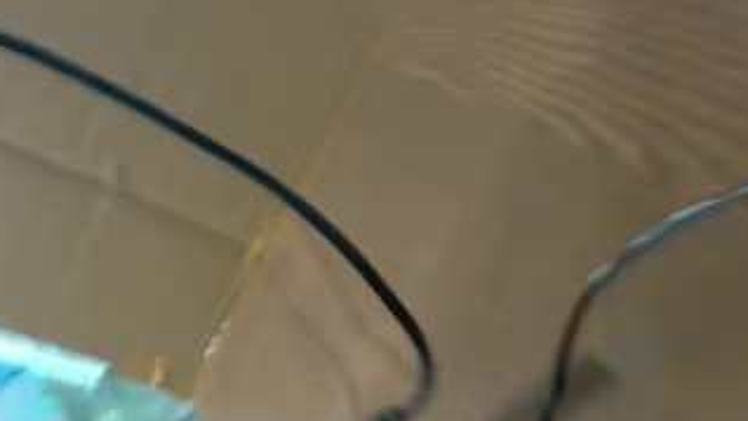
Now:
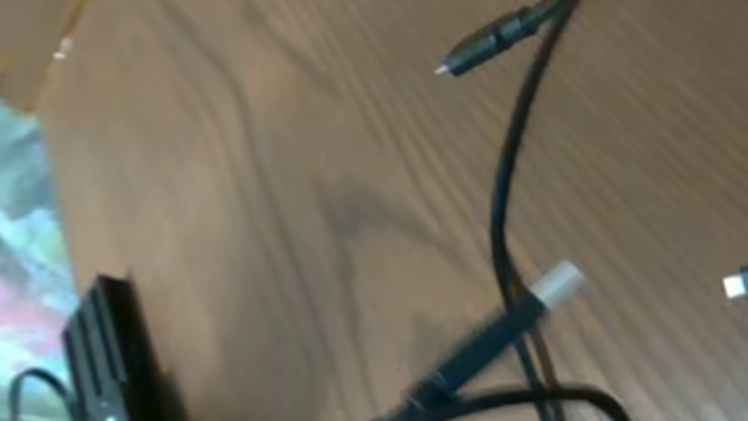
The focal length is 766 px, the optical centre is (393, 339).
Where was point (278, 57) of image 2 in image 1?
[377, 354]
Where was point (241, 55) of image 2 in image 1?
[349, 352]
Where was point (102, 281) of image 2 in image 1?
out of view
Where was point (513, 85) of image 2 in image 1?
[549, 377]
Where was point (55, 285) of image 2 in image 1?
out of view
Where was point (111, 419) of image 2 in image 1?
out of view
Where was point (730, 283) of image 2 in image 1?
out of view
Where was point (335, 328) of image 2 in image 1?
out of view
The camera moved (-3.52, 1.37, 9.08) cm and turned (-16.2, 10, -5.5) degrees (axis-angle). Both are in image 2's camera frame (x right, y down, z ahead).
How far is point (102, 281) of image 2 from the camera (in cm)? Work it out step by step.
Same point in image 1: out of view, so can't triangulate
Estimated depth ≈ 51.4 cm
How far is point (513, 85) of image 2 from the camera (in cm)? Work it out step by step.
Same point in image 1: (549, 377)
Lens distortion: small
Corrected for the turn = (549, 377) rotated by (16.2, -10, 5.5) degrees = (421, 167)
Disparity in x = 421 − 513 = -92 px
Pixels from centre = 421 − 393 = 28 px
Depth = (focal length × move right − pixels from centre × move ahead) / disparity = (766 × (-3.52) − 28 × 9.08) / (-92) = (-2696.32 − 254.24) / (-92) = -2950.56 / (-92) = 32.1 cm
